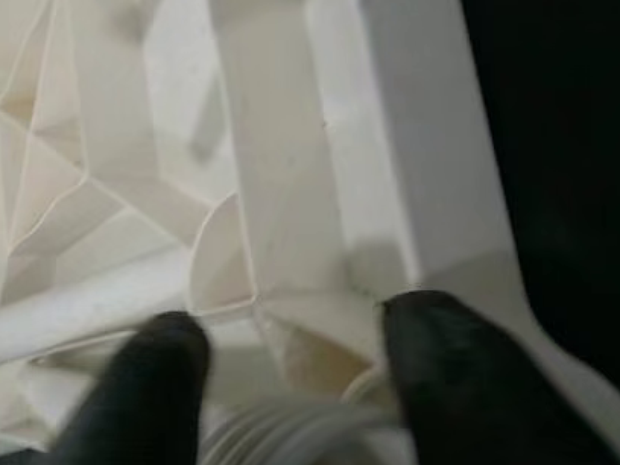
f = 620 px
**Is point (333, 169) in excess of 0.4 metres from the lens?**
No

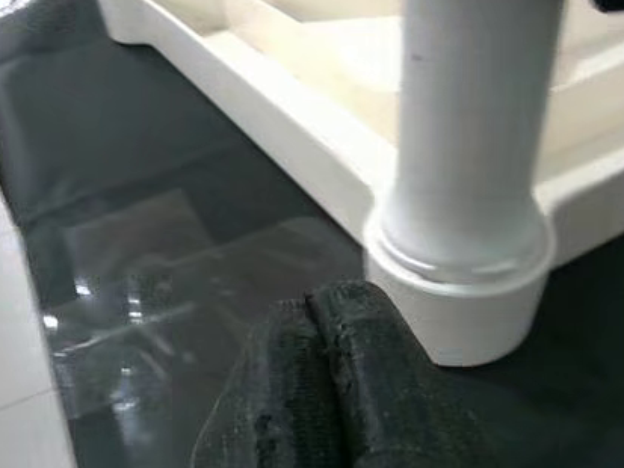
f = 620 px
**Is point (514, 165) in excess of 0.3 metres from the lens?**
No

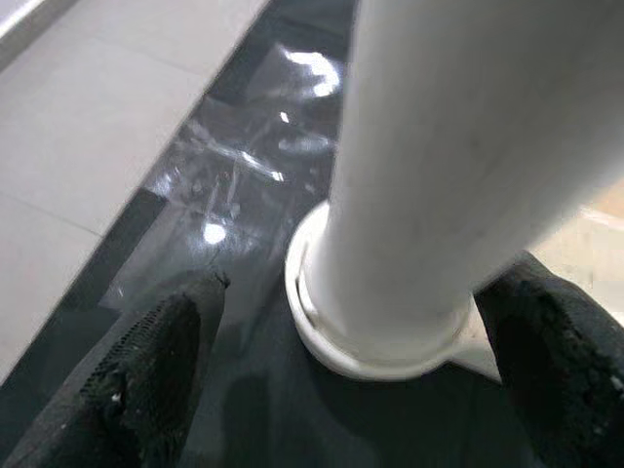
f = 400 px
**Is point (219, 286) in excess of 0.2 metres from the lens?**
No

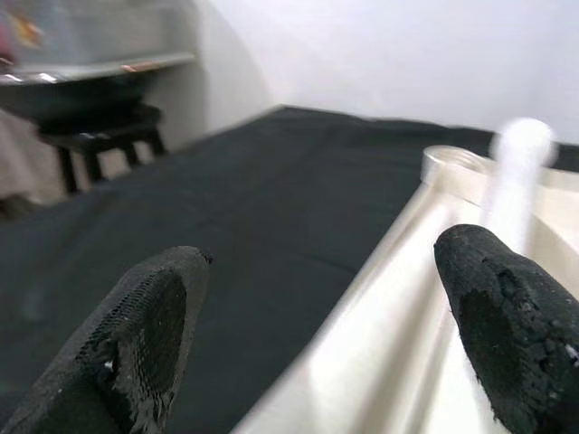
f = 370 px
**Is point (532, 325) in excess of 0.1 metres from the lens?**
No

